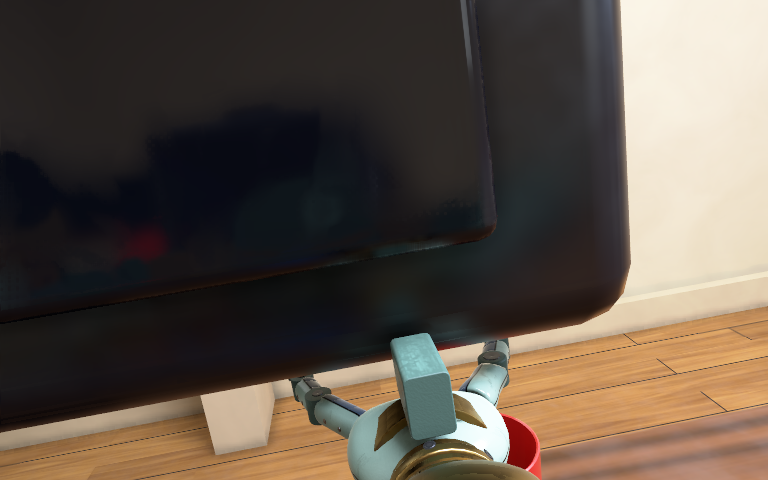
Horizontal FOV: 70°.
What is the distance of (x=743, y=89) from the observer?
2122 millimetres

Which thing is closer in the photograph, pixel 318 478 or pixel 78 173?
pixel 78 173

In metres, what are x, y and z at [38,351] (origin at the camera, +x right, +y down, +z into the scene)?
(-0.116, 0.038, 0.184)

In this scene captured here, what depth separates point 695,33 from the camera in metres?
2.052

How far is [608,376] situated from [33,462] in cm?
205.2

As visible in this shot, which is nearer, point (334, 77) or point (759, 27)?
point (334, 77)

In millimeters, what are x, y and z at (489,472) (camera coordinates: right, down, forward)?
(25, 54, 127)

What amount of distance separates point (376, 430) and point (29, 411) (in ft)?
0.401

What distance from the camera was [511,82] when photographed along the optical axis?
17.9 centimetres

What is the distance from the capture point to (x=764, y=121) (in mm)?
2161

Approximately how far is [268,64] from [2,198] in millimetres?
86

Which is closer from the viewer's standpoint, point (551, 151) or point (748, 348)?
point (551, 151)

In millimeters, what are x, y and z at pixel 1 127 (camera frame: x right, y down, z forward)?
(-107, -32, 153)

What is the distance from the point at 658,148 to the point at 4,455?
8.972 ft

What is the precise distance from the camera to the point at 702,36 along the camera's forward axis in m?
2.057

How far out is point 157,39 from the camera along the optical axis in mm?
152

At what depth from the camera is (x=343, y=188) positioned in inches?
6.56

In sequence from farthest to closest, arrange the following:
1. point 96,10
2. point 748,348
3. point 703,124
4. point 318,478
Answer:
point 703,124 > point 748,348 > point 318,478 > point 96,10

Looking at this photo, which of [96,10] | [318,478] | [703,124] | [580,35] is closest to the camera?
[96,10]

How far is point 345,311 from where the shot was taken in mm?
192

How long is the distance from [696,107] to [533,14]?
7.579ft

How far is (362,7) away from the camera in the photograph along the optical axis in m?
0.155

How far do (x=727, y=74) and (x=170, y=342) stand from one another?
2.465 m
